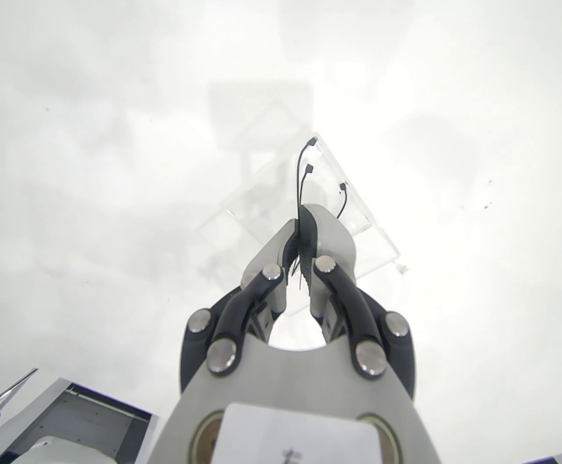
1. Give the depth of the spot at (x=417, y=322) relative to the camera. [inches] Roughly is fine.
The depth is 8 inches.
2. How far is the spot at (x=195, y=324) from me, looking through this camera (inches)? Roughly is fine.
3 inches.
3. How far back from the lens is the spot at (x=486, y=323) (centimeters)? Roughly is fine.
Maybe 20 centimeters.
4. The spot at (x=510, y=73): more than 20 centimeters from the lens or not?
no
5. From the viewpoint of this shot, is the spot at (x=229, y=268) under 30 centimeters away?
yes
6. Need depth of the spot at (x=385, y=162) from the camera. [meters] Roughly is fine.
0.14 meters.
